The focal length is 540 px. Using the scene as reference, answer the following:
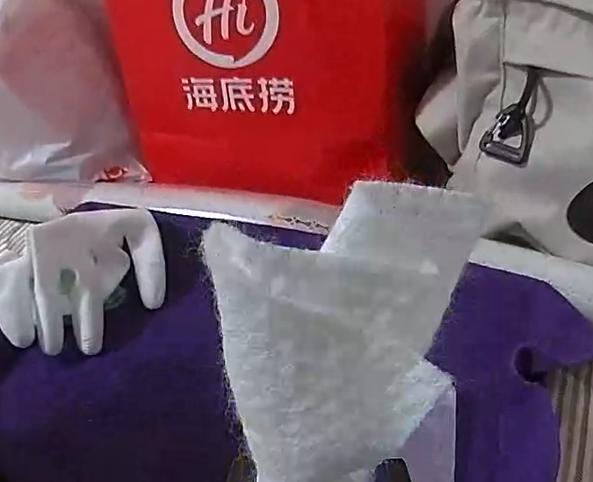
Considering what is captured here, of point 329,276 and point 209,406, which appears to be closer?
point 329,276

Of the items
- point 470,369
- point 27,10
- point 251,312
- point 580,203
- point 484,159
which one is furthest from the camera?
point 27,10

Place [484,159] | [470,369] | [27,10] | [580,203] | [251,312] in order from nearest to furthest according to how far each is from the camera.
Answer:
[251,312], [470,369], [580,203], [484,159], [27,10]

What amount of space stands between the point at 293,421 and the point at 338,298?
0.02 metres

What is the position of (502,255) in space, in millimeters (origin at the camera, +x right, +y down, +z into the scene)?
(123, 6, 308)

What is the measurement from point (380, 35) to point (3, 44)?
29.7cm

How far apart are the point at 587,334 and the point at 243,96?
0.925ft

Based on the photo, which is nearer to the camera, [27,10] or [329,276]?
[329,276]

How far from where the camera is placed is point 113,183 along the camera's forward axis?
1.406 ft

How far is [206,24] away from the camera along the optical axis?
1.207ft

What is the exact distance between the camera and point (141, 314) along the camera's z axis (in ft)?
1.11

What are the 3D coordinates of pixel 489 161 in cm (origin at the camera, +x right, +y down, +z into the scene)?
(12.1, -5.3, 32.8)

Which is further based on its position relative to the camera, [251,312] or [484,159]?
[484,159]

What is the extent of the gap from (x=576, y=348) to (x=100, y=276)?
27.9cm

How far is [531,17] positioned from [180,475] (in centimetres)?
32.9

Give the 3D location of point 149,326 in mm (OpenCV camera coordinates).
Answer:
(-92, 52, 329)

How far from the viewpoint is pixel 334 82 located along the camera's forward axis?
36.0 cm

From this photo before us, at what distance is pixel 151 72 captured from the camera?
0.41m

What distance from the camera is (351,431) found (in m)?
0.09

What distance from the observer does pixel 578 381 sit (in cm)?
27.2

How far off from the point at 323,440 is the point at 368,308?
0.078ft

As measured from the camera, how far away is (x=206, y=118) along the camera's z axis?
0.42 meters

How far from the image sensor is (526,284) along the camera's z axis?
0.29 metres
